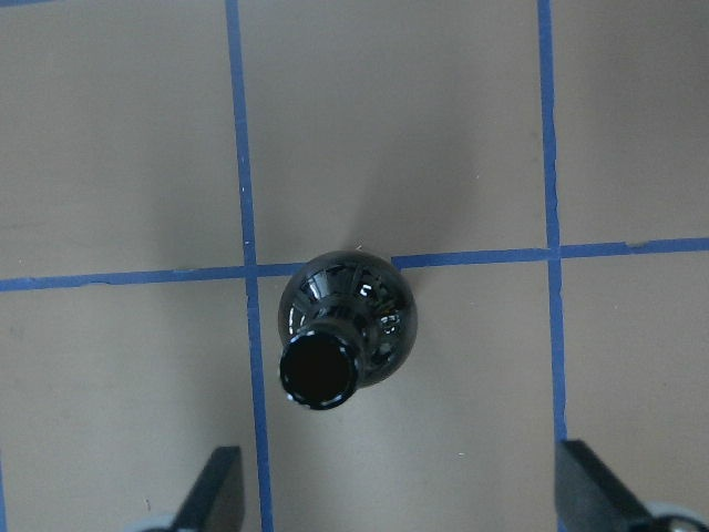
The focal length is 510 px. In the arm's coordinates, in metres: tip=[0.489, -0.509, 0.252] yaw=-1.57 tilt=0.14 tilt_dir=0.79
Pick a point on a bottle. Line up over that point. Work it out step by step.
Bottle: at (348, 333)
Where the gripper would land: (405, 340)
Offset right in the picture: about -0.016 m
Offset up in the picture: about 0.037 m
Picture right, in the arm's axes = (cos(yaw), sin(yaw)) = (cos(-1.57), sin(-1.57)) = (0.001, -1.000)
Picture up, in the arm's axes = (-sin(yaw), cos(yaw)) = (1.000, 0.001)
Move = offset right * picture right + offset up * picture up = -0.016 * (0.001, -1.000) + 0.037 * (1.000, 0.001) = (0.037, 0.016) m
New position = tip + move = (0.489, -0.509) + (0.037, 0.016) = (0.526, -0.493) m
Distance to move = sqrt(0.037^2 + 0.016^2) = 0.040 m
Already lined up (within 0.02 m)? 0.040 >= 0.02, so no
